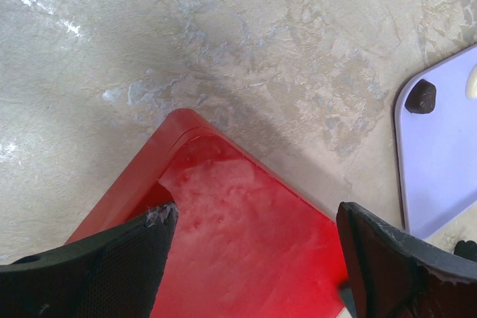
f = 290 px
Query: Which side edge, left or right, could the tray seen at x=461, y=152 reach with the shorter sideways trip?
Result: right
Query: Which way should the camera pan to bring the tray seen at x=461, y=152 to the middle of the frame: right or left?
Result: right
